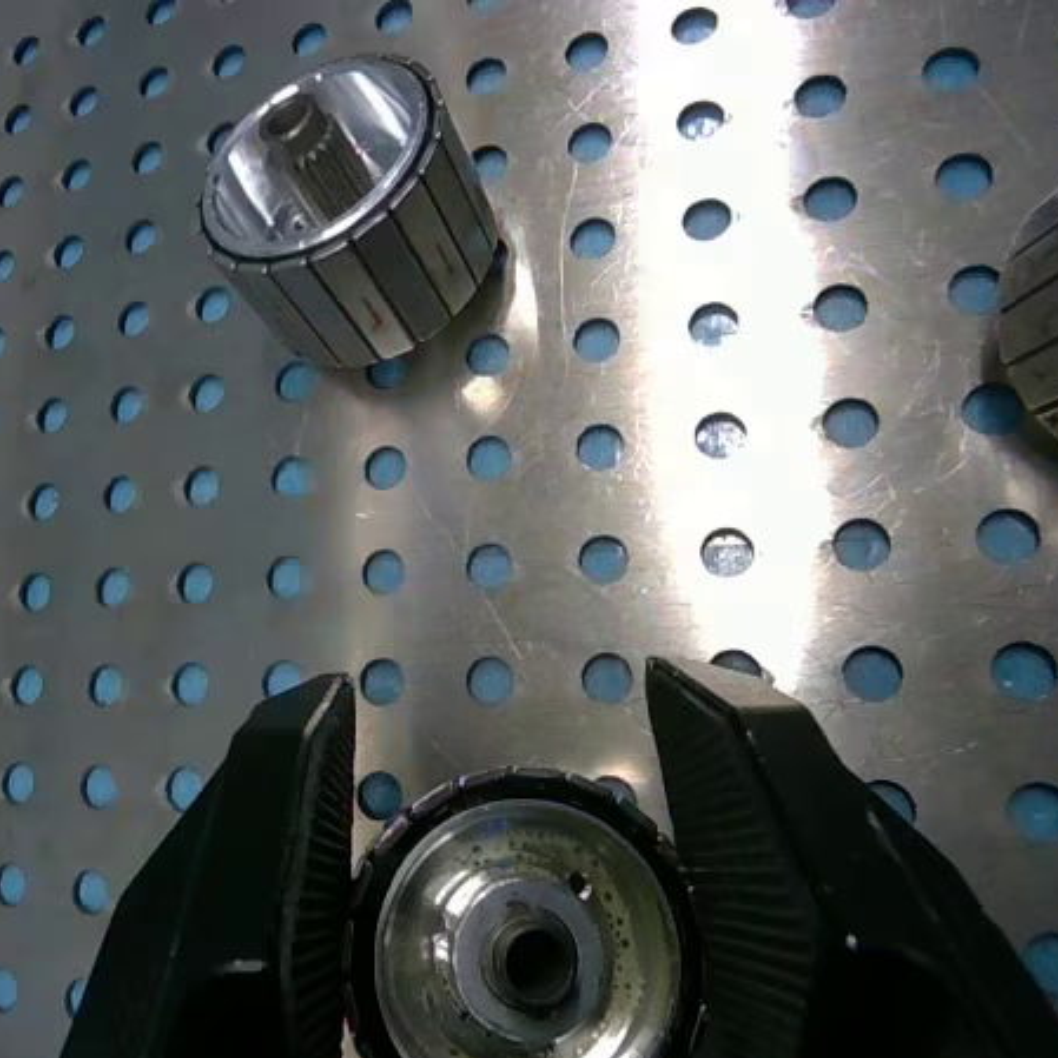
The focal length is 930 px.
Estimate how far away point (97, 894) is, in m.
0.149
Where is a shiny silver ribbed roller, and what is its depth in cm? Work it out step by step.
Position in the image: (347, 210)
Opposite edges: (285, 88), (408, 350)
Span in the image = sqrt((408 - 285)^2 + (350 - 88)^2) = 289 px
Actual span: about 4.1 cm
Depth = focal length * actual span / span in the image = 930 * 4.1 / 289 = 13.2 cm
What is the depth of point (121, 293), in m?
0.174
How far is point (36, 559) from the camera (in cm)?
16.7
